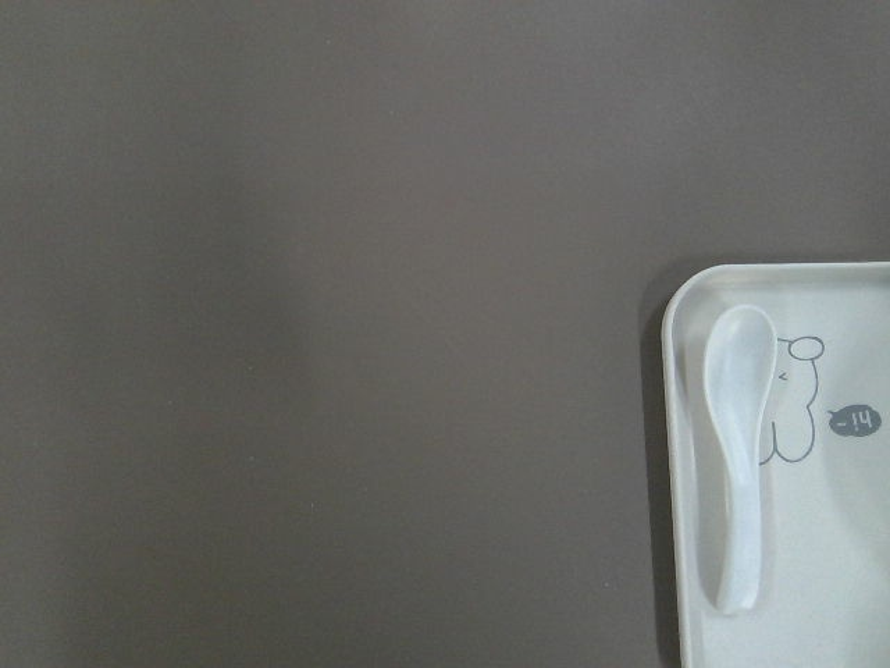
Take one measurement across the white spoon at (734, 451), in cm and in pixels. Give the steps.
Actual size ~ 14.5 cm
Endpoints: (727, 612), (742, 305)
Apparent size = sqrt((742 - 727)**2 + (612 - 305)**2) = 307 px
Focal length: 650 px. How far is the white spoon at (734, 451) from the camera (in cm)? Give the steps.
Depth = focal length * actual size / apparent size = 650 * 14.5 / 307 = 30.7 cm
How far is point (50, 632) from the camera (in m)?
0.285
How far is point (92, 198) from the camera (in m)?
0.301
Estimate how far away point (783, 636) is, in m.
0.316
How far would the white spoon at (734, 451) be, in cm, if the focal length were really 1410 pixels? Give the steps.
Depth = focal length * actual size / apparent size = 1410 * 14.5 / 307 = 66.6 cm
